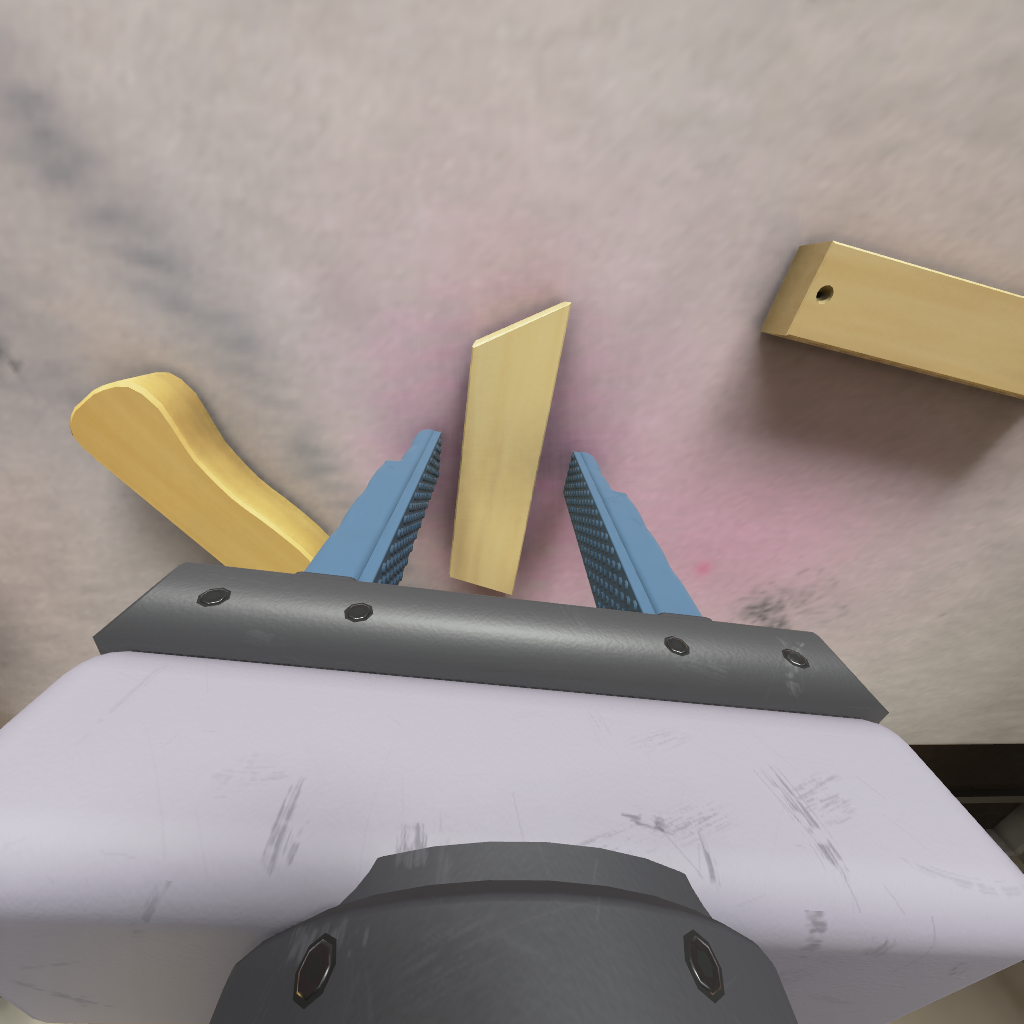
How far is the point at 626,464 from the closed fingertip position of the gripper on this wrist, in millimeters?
67

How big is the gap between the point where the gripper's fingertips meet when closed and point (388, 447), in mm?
62

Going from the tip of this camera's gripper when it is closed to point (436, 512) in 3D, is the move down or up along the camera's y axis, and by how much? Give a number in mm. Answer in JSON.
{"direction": "down", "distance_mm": 25}

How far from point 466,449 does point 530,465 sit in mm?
31

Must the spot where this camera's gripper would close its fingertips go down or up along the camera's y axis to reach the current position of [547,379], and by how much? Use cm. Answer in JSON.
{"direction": "up", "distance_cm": 3.2}

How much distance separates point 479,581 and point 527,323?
0.132 meters

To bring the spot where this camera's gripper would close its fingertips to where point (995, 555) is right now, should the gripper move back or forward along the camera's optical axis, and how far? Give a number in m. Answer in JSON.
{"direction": "forward", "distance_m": 0.044}

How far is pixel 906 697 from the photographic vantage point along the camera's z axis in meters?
0.315

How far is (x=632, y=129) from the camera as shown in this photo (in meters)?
0.153

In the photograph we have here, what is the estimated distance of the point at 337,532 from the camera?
10.9cm

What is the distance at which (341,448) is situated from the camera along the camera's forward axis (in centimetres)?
21.2

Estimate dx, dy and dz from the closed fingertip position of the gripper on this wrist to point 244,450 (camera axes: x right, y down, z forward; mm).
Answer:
(-136, -7, 5)

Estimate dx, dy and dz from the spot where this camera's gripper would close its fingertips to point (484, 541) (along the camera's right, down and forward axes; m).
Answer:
(-0.011, 0.040, 0.005)

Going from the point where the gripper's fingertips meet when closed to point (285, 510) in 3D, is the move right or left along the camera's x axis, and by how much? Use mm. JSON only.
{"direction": "left", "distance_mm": 118}

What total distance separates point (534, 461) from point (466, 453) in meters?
0.032

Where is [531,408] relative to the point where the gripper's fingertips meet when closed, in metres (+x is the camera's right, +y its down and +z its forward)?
(0.012, -0.021, -0.028)

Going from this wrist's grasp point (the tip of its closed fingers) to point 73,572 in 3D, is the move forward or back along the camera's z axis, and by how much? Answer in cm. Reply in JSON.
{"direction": "forward", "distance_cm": 4.0}

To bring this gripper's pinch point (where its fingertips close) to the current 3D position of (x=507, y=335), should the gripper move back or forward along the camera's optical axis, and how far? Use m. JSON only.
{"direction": "back", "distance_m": 0.042}

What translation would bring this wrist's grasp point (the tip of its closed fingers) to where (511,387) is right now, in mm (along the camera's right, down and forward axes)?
(3, -29, -32)

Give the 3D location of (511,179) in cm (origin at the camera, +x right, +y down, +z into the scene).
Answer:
(0.0, -13.2, 16.0)
